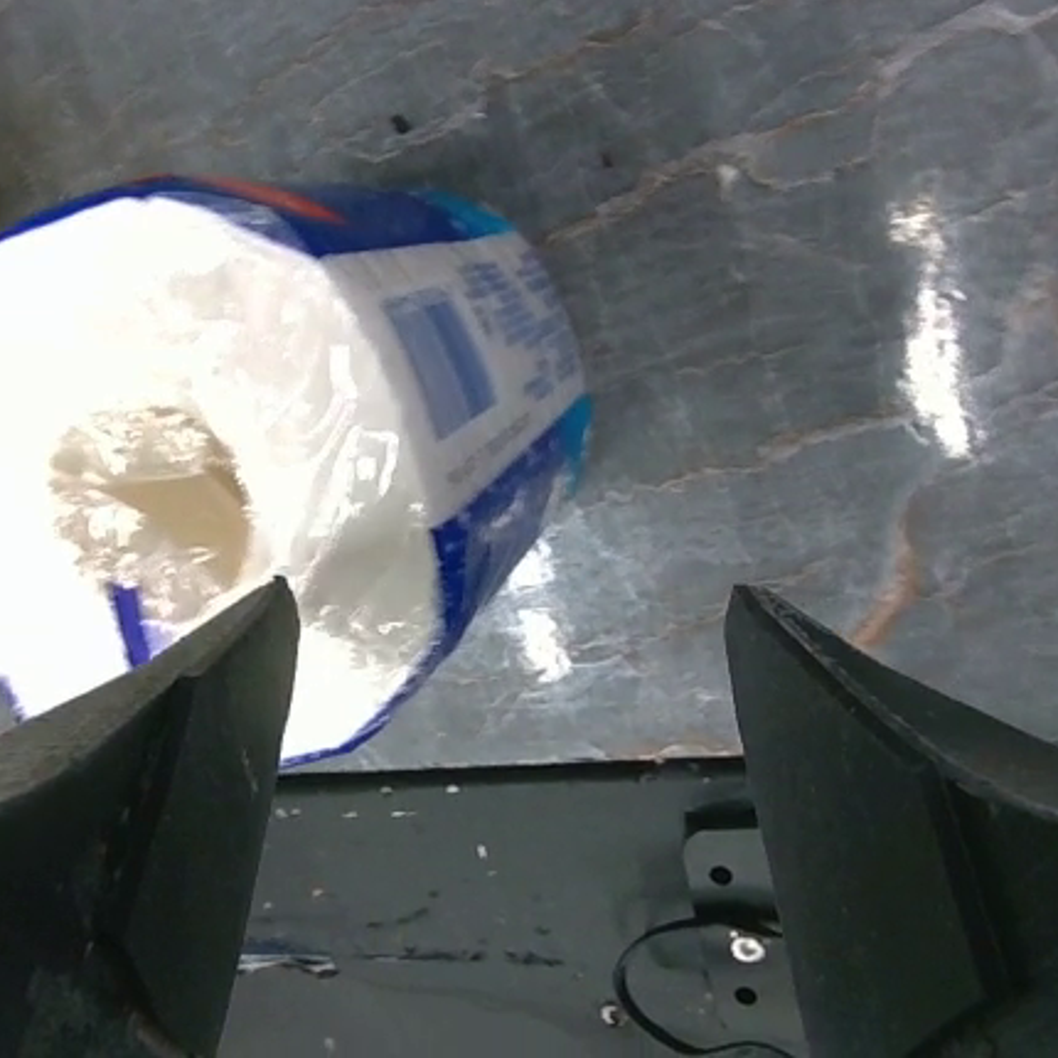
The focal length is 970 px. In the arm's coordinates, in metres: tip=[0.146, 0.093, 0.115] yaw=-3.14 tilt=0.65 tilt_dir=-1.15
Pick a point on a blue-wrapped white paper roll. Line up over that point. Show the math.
Blue-wrapped white paper roll: pixel (478, 367)
Going straight down, the gripper lands at: (635, 441)
Offset right in the picture ≈ -0.014 m
Offset up in the picture ≈ 0.032 m
Picture right, in the arm's axes = (cos(yaw), sin(yaw)) = (cos(-3.14), sin(-3.14)) = (-1.000, -0.002)
Picture up, in the arm's axes = (-sin(yaw), cos(yaw)) = (0.002, -1.000)
Move = offset right × picture right + offset up × picture up = -0.014 × (-1.000, -0.002) + 0.032 × (0.002, -1.000) = (0.014, -0.032) m
Target = tip + move = (0.146, 0.093) + (0.014, -0.032) = (0.160, 0.061) m
Length of the move = √(0.014² + (-0.032)²) = 0.035 m
Already lined up (within 0.02 m)? 0.035 ≥ 0.02, so no
